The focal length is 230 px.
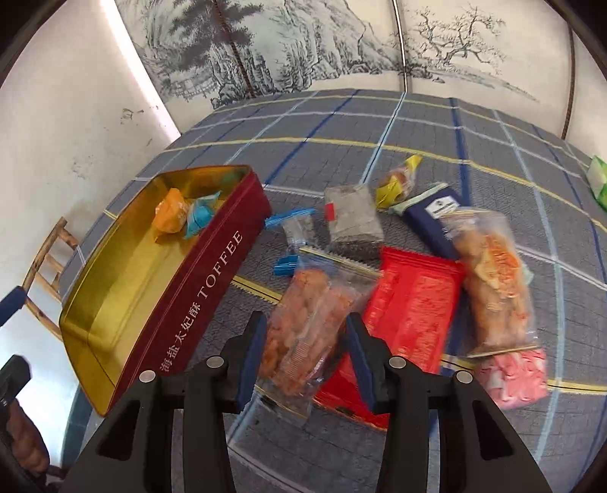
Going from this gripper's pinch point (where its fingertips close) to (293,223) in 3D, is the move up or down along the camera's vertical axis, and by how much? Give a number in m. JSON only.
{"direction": "up", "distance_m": 0.061}

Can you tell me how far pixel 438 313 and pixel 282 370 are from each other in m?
0.092

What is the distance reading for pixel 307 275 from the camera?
5.61 inches

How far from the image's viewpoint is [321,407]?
11.4 centimetres

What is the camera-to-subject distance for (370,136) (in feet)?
0.893

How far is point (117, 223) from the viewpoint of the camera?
0.214 meters

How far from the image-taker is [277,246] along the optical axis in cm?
19.4

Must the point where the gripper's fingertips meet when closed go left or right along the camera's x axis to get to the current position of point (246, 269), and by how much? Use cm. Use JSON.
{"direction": "left", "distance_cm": 4.9}

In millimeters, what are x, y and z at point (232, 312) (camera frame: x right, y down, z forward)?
(-54, 42, 166)

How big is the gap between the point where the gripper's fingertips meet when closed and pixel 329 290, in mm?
22

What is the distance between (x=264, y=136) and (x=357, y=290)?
31.3 cm

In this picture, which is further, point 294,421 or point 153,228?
point 153,228

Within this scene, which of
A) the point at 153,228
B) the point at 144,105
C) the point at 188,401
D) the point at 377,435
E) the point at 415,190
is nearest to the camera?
the point at 188,401

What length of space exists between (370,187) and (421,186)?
0.051 m

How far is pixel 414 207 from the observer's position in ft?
0.541

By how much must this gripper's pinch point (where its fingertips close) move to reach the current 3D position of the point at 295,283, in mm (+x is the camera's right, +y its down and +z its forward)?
(-7, -20, 13)

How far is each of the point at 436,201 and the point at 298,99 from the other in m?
0.443

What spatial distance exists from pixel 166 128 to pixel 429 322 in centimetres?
126.2

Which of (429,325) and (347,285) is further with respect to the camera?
(347,285)

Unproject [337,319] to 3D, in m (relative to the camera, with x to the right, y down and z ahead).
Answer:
(0.018, 0.035, 0.125)

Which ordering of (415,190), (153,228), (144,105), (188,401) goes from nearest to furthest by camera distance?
(188,401) → (415,190) → (153,228) → (144,105)

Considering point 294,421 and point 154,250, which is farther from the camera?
point 154,250

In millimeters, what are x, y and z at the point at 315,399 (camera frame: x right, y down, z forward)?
(6, 78, 111)

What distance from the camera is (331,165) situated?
24.7 cm

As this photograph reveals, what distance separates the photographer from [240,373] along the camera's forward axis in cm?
7.1

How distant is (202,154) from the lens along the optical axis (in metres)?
0.370

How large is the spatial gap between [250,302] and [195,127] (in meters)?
0.613
